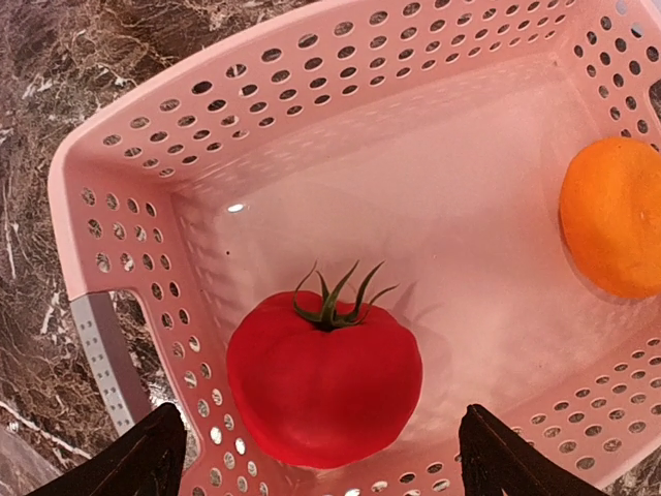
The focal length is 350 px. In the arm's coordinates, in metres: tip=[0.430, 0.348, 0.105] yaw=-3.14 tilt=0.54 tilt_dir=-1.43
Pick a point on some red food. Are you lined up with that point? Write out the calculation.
Red food: at (324, 371)
Where the gripper would land: (327, 408)
Gap right in the picture ≈ 0.000 m
Gap up in the picture ≈ 0.013 m
Picture right, in the arm's axes = (cos(yaw), sin(yaw)) = (cos(-3.14), sin(-3.14)) = (-1.000, -0.002)
Picture up, in the arm's axes = (-sin(yaw), cos(yaw)) = (0.002, -1.000)
Move = gap right × picture right + gap up × picture up = 0.000 × (-1.000, -0.002) + 0.013 × (0.002, -1.000) = (0.000, -0.013) m
Target = tip + move = (0.430, 0.348) + (0.000, -0.013) = (0.430, 0.335) m
Distance to move = √(0.000² + (-0.013)²) = 0.013 m
Lined up (within 0.02 m)? 0.013 < 0.02, so yes
